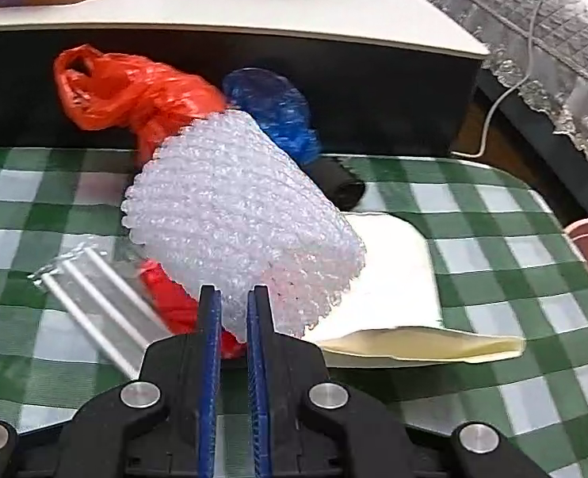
Which one is more distant from the lens: the spot at [445, 68] or the spot at [55, 449]? Use a full sentence.
Answer:
Given the spot at [445, 68] and the spot at [55, 449], the farther one from the lens is the spot at [445, 68].
distance from camera to the spot at [411, 59]? Give it in centimetres. Use a full sentence.
Answer:
The spot at [411, 59] is at a depth of 32.6 centimetres.
dist the spot at [445, 68] to the spot at [231, 89]? Give it in centimetres. Use a full sentence.
Answer:
The Euclidean distance from the spot at [445, 68] to the spot at [231, 89] measures 16.1 centimetres.
depth from camera for the spot at [62, 238]
Give it in centimetres. Use a full sentence.
Answer:
From the lens, the spot at [62, 238] is about 26.7 centimetres away.
Distance from the spot at [55, 449] to the spot at [151, 325]? Give it in centimetres. Use a full sentence.
Answer:
As the crow flies, the spot at [151, 325] to the spot at [55, 449] is 17.1 centimetres.
I'm trying to figure out if the spot at [231, 89] or the spot at [151, 325] is closer to the camera. Which? Use a full sentence.
Answer:
The spot at [231, 89] and the spot at [151, 325] differ in depth, and the closer of them is the spot at [151, 325].
How far is the spot at [105, 288] from where the picture was taken? Give it in centimetres. Use a full sentence.
Answer:
The spot at [105, 288] appears at a camera distance of 24.6 centimetres.
I need the actual distance from the spot at [411, 59] to the spot at [105, 288], not the on-screen one. Give it in centimetres. Use a full sentence.
Answer:
The distance of the spot at [411, 59] from the spot at [105, 288] is about 25.4 centimetres.
